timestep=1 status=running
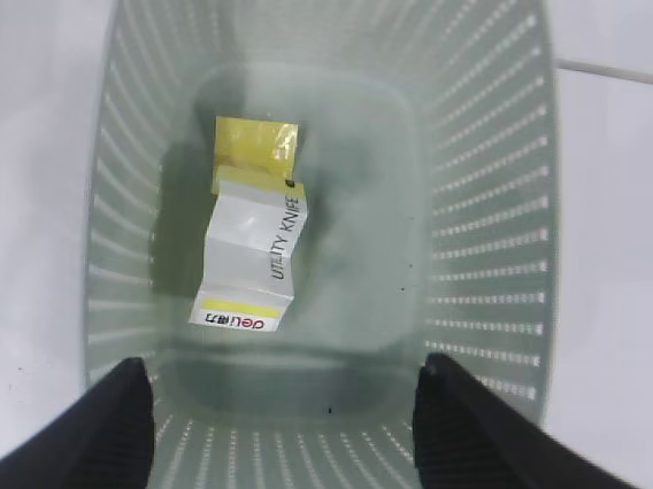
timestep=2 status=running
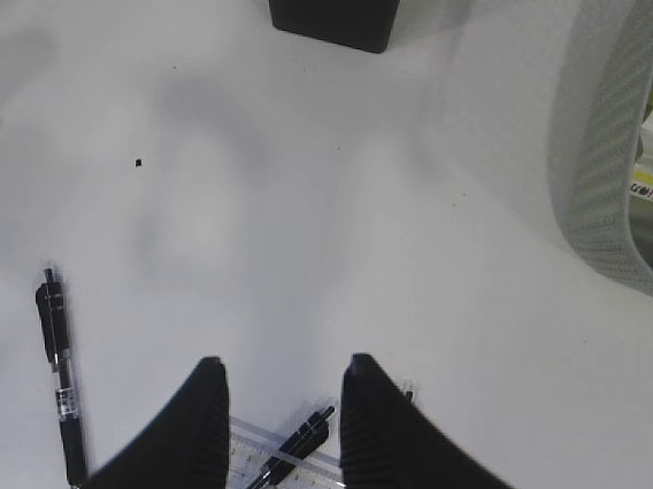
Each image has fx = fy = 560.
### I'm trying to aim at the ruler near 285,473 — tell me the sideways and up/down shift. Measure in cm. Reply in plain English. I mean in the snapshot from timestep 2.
Just 0.4 cm right and 18.3 cm down.

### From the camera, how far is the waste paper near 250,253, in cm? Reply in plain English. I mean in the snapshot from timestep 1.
The waste paper near 250,253 sits about 22.8 cm away.

